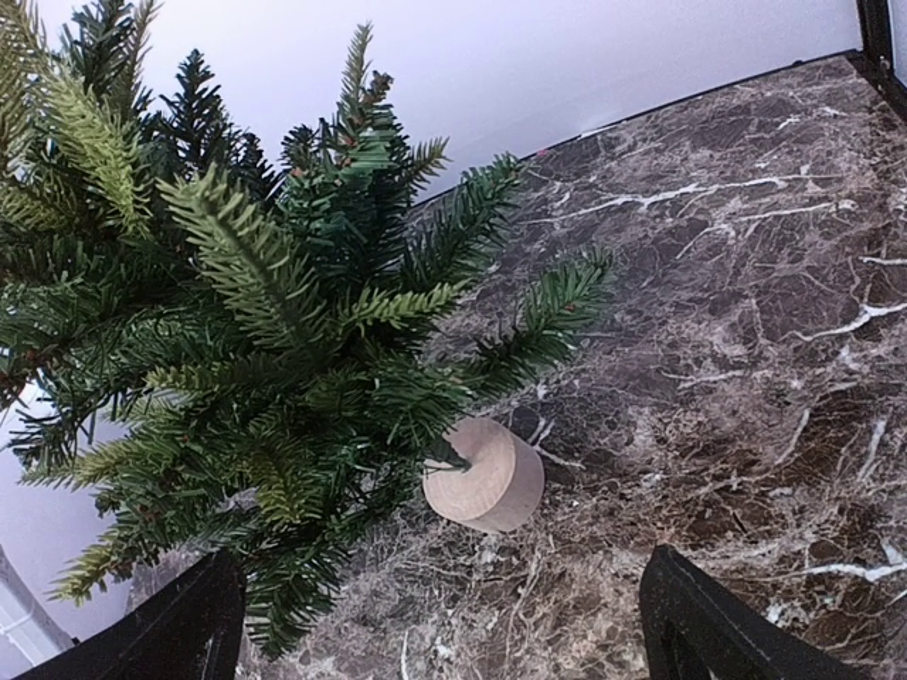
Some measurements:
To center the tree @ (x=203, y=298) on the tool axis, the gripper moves 3.2 inches to the left and 1.4 inches up.
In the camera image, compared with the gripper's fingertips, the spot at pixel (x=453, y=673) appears lower.
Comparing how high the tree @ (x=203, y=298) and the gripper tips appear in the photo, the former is higher.
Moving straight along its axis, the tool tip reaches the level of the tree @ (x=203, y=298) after 3.2 inches.
